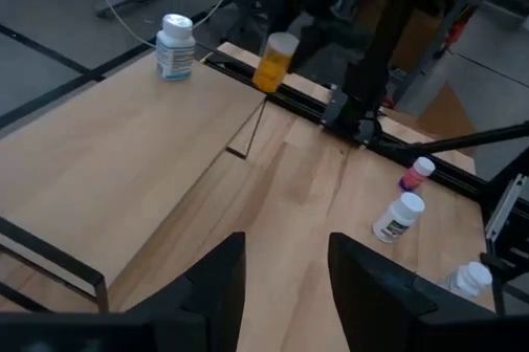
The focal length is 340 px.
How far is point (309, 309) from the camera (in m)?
0.49
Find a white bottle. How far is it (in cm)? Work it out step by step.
Pixel: (175, 46)
Edges: (155, 47), (194, 47)
Span in pixels = 194 - 155 = 39 px
Real span ≈ 5.5 cm
Depth = focal length * real span / span in pixels = 340 * 5.5 / 39 = 47.9 cm
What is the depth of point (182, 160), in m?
0.41
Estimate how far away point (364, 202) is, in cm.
68.0
